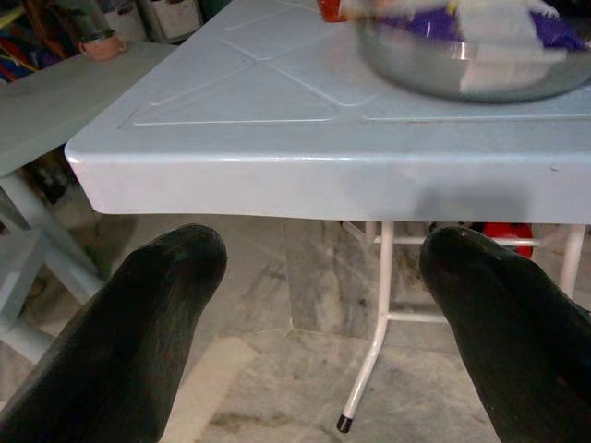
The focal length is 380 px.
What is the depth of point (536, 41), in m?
0.192
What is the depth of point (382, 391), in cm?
82.1
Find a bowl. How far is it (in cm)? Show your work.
Position in the image: (450, 69)
Opposite edges: (466, 99), (474, 45)
Size in the image = √((474 − 466)² + (99 − 45)²) = 55 px
True size ≈ 2.8 cm
Depth = focal length × true size ÷ size in the image = 380 × 2.8 ÷ 55 = 19.3 cm
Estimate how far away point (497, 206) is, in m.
0.184
